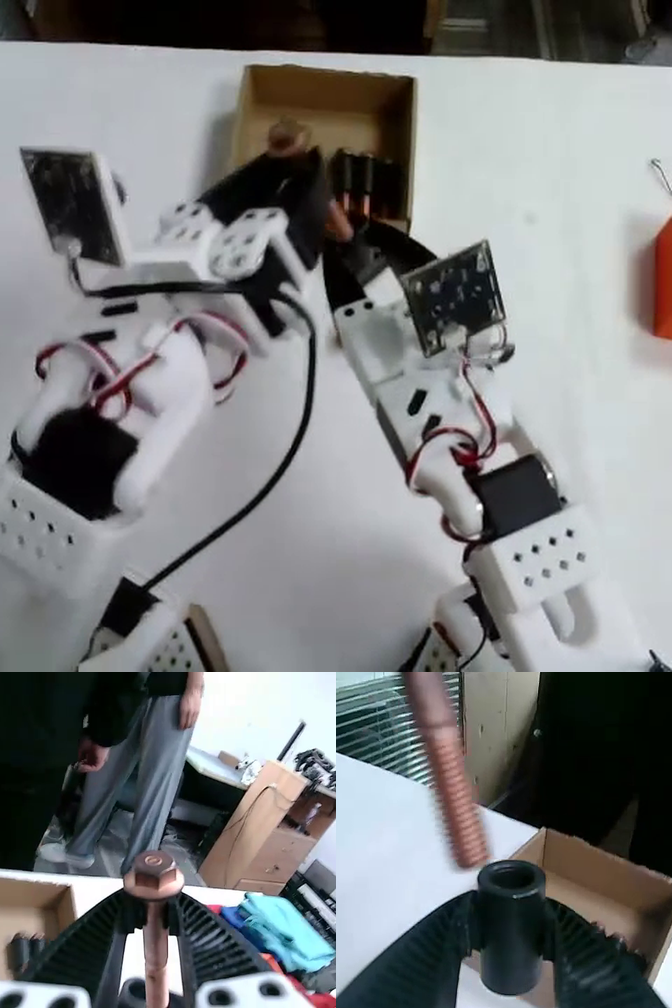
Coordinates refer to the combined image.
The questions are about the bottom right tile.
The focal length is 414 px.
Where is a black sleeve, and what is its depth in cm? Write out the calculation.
Location: (511, 938)
Edge pixels: (512, 860), (512, 995)
Size in pixels = 995 - 860 = 135 px
True size ~ 4.4 cm
Depth = focal length * true size / size in pixels = 414 * 4.4 / 135 = 13.5 cm
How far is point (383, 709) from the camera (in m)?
0.903
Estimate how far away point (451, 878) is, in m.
0.421
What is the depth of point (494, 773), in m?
1.297
